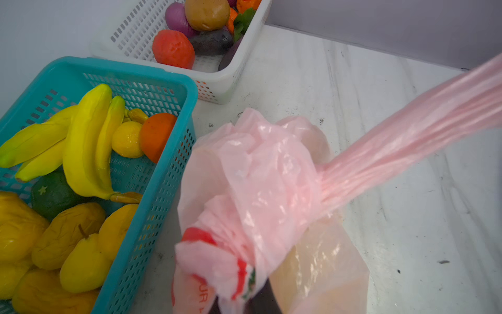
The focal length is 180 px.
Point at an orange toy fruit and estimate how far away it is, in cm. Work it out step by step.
Position in the image: (157, 127)
Edges: (145, 154), (164, 113)
Apparent span = sqrt((164 - 145)**2 + (154 - 113)**2) = 45 px
Actual span ~ 6.3 cm
Depth = focal length * actual span / apparent span = 180 * 6.3 / 45 = 25.2 cm
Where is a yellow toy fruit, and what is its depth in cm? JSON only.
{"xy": [114, 228], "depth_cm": 21.9}
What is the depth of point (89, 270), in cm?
21.4
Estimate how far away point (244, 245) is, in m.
0.073
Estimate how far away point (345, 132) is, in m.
0.302
